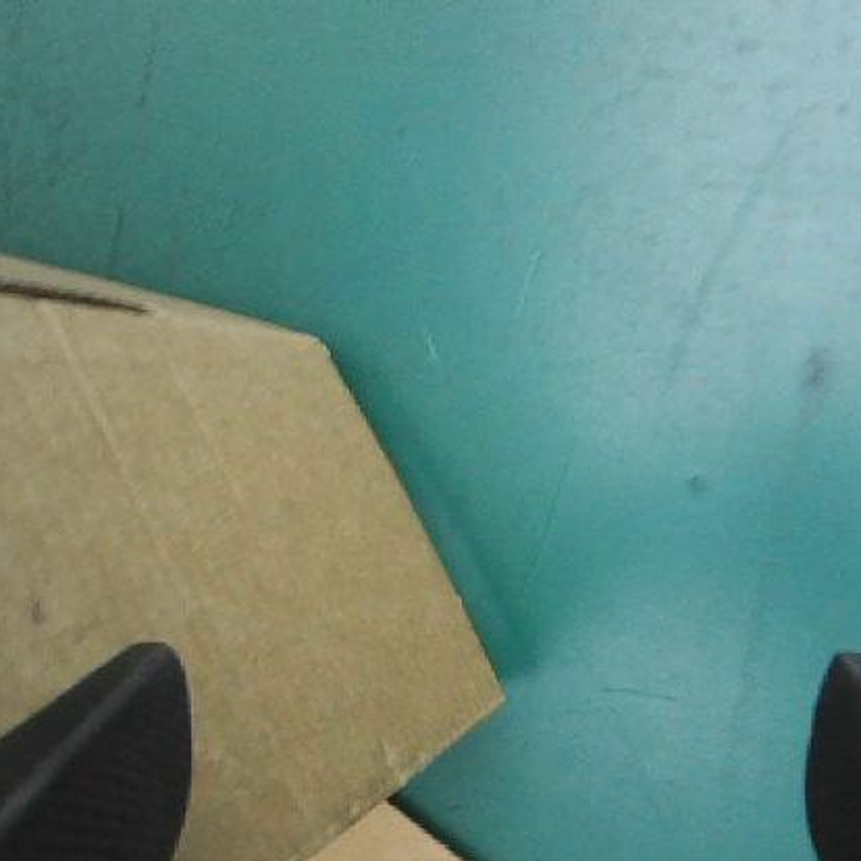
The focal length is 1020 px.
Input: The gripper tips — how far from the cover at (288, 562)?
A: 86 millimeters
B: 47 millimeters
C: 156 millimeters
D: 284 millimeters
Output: A
